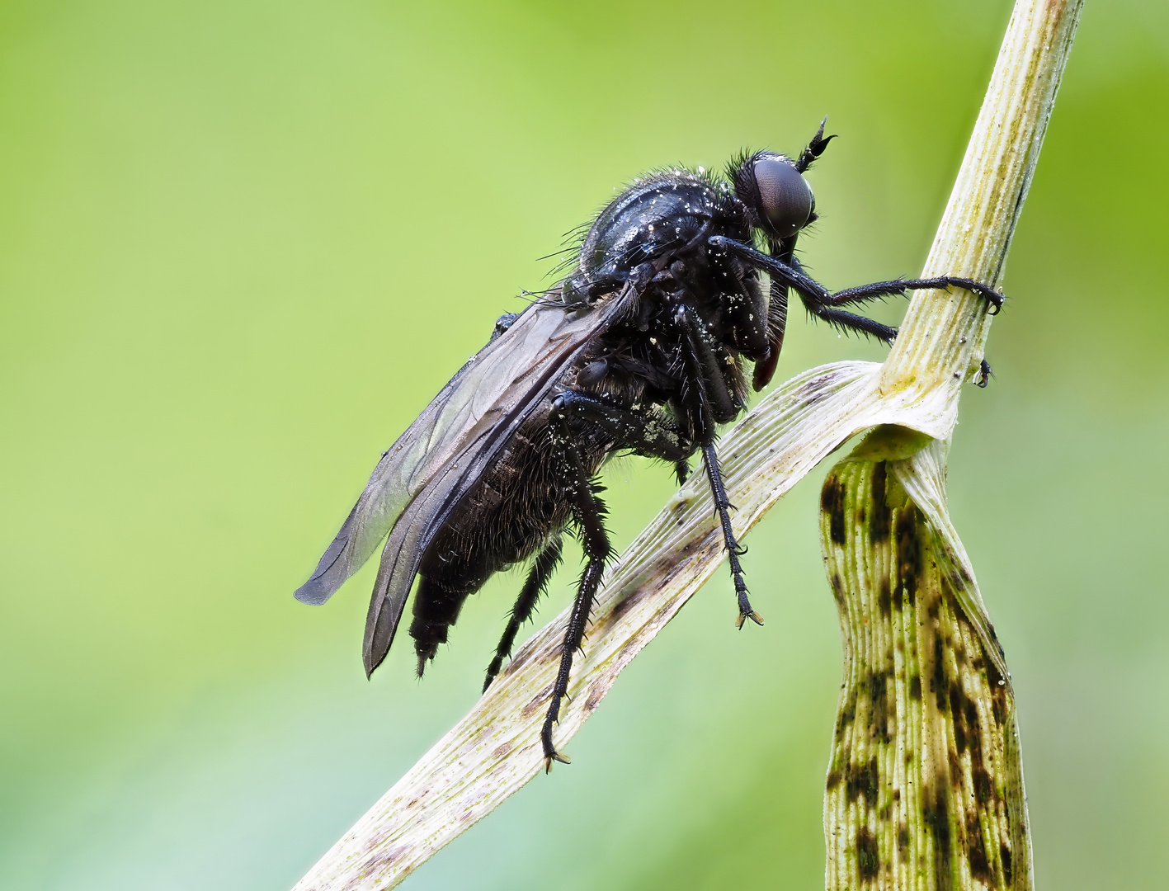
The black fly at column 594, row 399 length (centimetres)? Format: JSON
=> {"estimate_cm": 1.2}
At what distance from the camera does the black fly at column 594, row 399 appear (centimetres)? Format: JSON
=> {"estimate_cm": 2.1}
